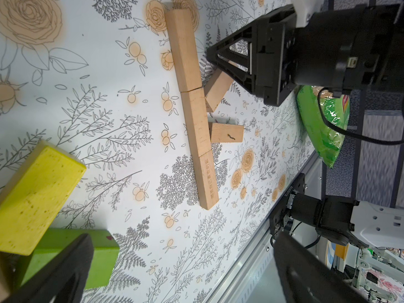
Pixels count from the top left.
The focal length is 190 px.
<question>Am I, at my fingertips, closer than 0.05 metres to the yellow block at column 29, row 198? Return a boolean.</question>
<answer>false</answer>
